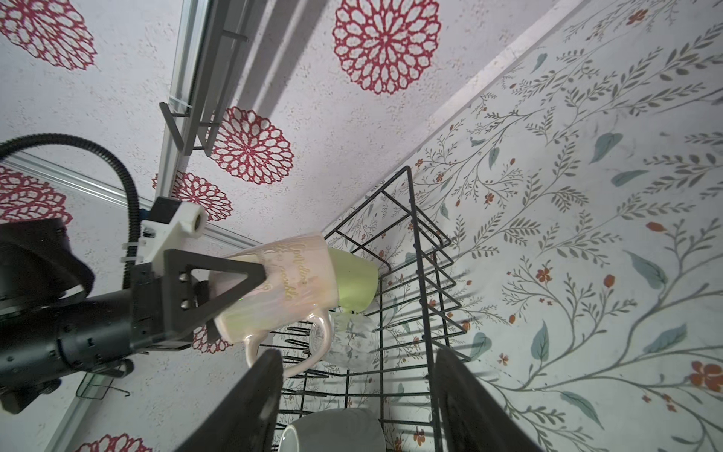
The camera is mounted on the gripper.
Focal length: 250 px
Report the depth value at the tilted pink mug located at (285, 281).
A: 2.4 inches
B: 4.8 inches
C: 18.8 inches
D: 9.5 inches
D
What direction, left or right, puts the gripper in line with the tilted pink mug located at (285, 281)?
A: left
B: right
A
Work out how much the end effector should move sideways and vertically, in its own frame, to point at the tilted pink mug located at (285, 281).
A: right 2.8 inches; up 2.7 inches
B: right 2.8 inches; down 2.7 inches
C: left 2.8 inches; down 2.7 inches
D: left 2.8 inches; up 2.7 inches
C
